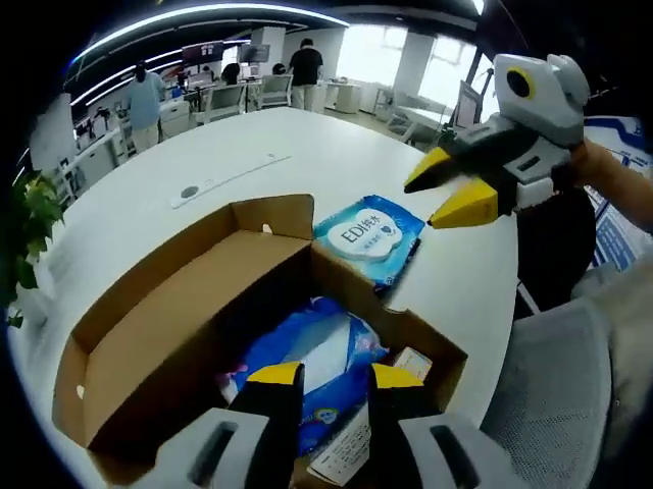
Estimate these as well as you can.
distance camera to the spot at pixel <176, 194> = 0.330 m
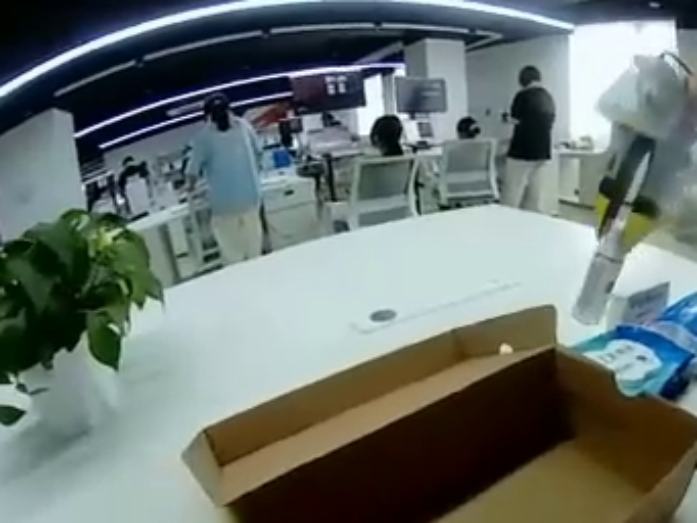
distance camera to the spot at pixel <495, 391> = 0.306 m
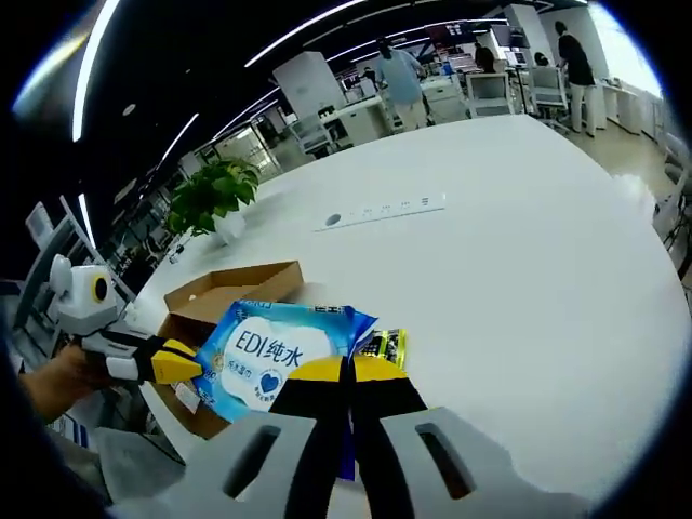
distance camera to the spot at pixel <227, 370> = 0.150 m
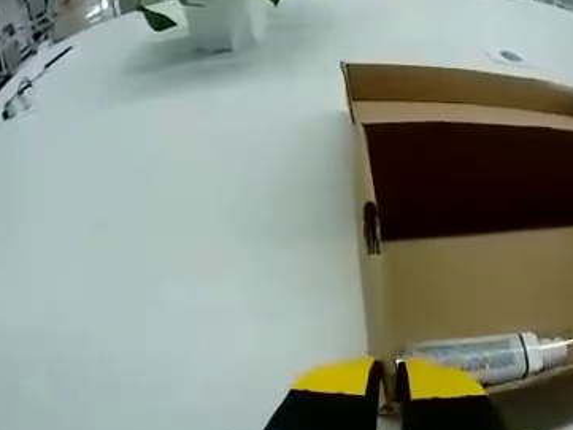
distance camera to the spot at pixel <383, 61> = 0.424 m
